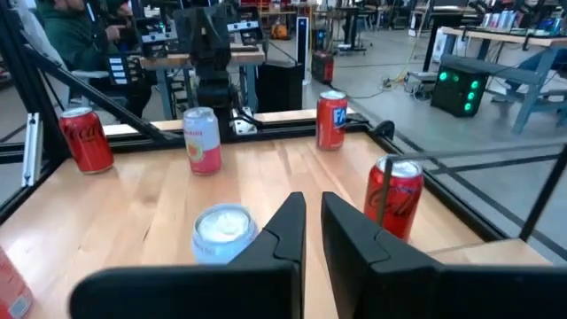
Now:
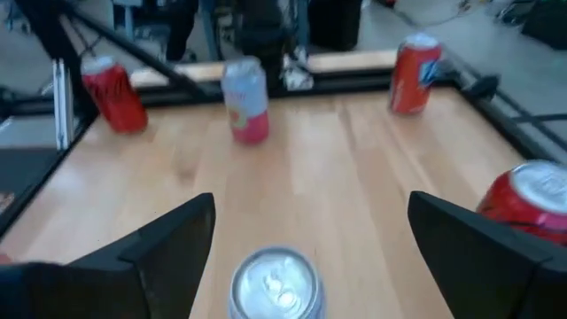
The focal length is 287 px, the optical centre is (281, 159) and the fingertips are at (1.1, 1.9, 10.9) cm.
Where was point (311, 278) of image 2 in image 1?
[248, 218]
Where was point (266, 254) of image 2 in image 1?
[219, 210]
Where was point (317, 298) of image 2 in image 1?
[251, 226]
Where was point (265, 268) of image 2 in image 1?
[217, 216]
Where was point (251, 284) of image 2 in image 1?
[208, 224]
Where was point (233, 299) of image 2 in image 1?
[196, 231]
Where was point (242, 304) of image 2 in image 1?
[202, 233]
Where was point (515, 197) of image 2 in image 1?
[380, 174]
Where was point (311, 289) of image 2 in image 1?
[248, 222]
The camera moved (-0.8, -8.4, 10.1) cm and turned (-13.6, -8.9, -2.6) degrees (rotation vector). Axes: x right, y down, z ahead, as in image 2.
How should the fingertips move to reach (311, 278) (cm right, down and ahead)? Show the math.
Same point in image 1: (248, 218)
Lens distortion: small
Without the rotation = (248, 218) rotated by (13.6, 8.9, 2.6) degrees = (292, 148)
Disparity in y = 148 - 278 = -130 px
Pixels from centre = 148 - 159 = -11 px
Depth = (focal length × move down - pixels from centre × move ahead) / disparity = (287 × (-8.4) - (-11) × 10.1) / (-130) = (-2410.8 - (-111.1)) / (-130) = -2299.7 / (-130) = 17.7 cm
Right of the camera = (x - centre x) × depth / focal length = (311 - 281) × 17.7 / 287 = 1.9 cm
Down from the camera = (y - centre y) × depth / focal length = (278 - 159) × 17.7 / 287 = 7.3 cm
Offset = (right, down, depth) - fingertips = (1.9, 7.3, 17.7) - (1.1, 1.9, 10.9) = (0.8, 5.4, 6.8) cm
Would closing now pinch that exact spot? no
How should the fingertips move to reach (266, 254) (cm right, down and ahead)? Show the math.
Same point in image 1: (219, 210)
Lens distortion: small
Without the rotation = (219, 210) rotated by (13.6, 8.9, 2.6) degrees = (265, 139)
Disparity in y = 139 - 254 = -115 px
Pixels from centre = 139 - 159 = -20 px
Depth = (focal length × move down - pixels from centre × move ahead) / disparity = (287 × (-8.4) - (-20) × 10.1) / (-115) = (-2410.8 - (-202)) / (-115) = -2208.8 / (-115) = 19.2 cm
Right of the camera = (x - centre x) × depth / focal length = (266 - 281) × 19.2 / 287 = -1.0 cm
Down from the camera = (y - centre y) × depth / focal length = (254 - 159) × 19.2 / 287 = 6.4 cm
Offset = (right, down, depth) - fingertips = (-1.0, 6.4, 19.2) - (1.1, 1.9, 10.9) = (-2.1, 4.5, 8.3) cm
Would closing now pinch that exact spot? no
